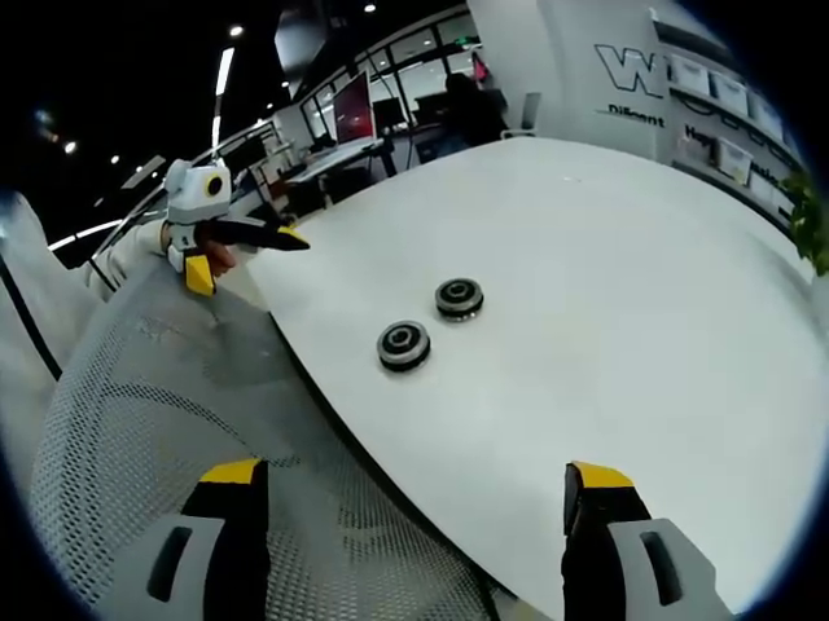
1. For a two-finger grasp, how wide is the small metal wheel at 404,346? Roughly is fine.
4cm.
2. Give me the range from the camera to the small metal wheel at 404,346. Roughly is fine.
21cm.
